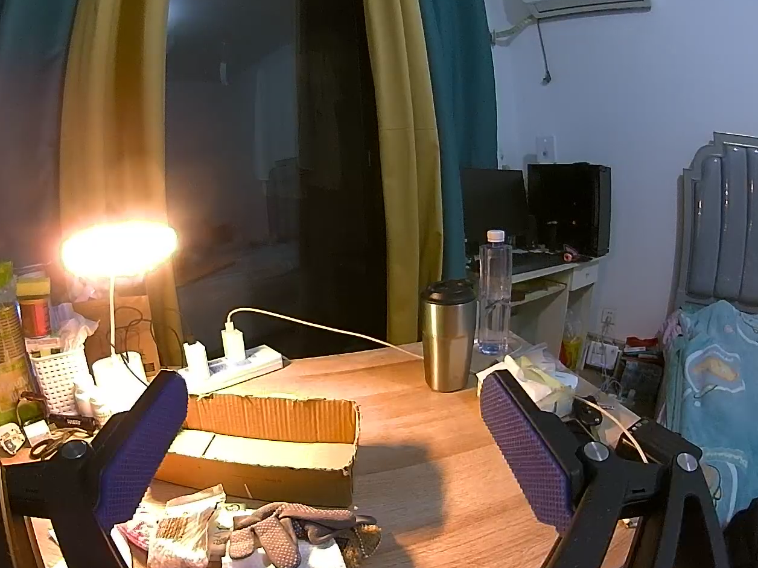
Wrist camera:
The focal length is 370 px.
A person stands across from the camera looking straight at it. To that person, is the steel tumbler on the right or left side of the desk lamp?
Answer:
left
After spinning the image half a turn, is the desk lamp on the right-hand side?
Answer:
yes
